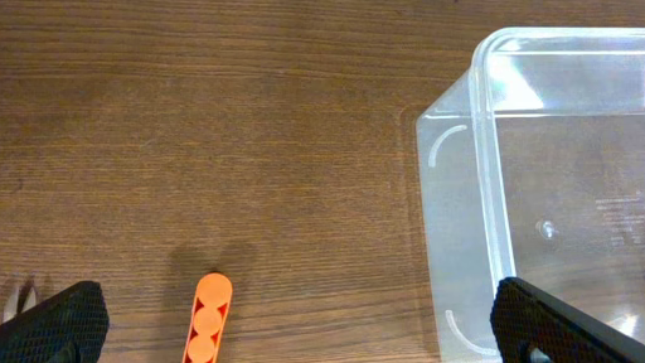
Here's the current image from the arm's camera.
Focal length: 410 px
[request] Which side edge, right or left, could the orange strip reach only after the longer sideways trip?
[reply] Right
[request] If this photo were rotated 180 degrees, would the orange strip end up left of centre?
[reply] No
